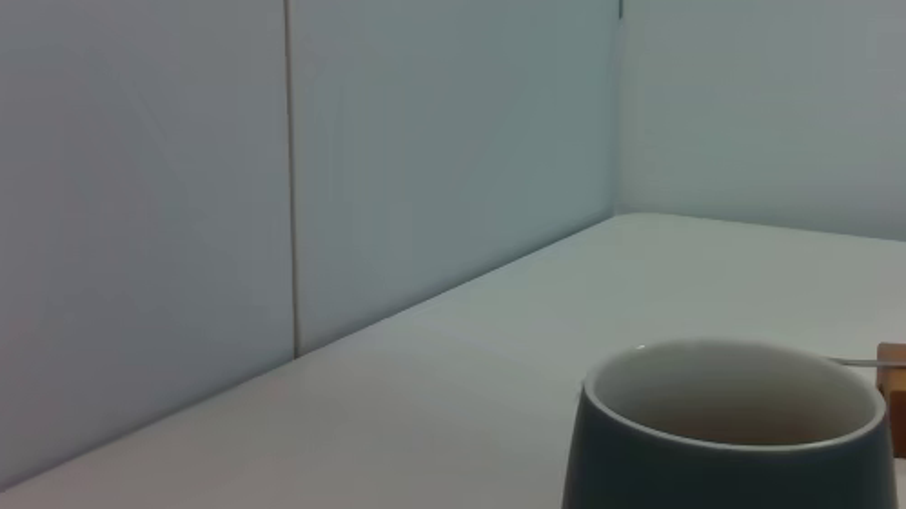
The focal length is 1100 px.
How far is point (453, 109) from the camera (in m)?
0.671
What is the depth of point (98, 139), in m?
0.444
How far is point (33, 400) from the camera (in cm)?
42.9
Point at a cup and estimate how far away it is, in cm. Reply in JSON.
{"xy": [732, 482], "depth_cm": 25.0}
